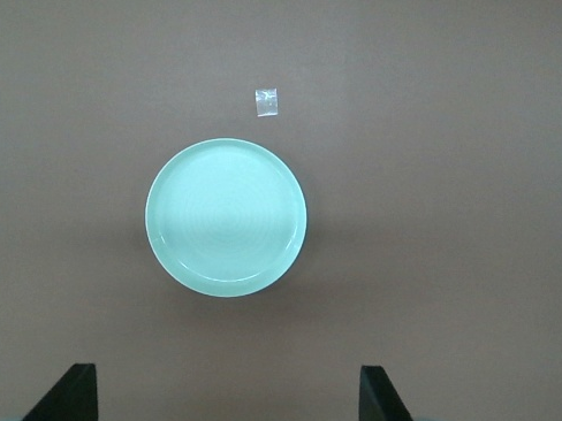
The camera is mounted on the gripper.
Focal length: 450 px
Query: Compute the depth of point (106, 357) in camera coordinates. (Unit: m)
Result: About 0.54 metres.
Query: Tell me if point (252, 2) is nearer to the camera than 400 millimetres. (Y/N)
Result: N
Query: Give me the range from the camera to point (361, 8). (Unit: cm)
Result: Around 50 centimetres.
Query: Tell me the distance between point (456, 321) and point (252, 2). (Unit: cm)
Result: 45 centimetres or so.
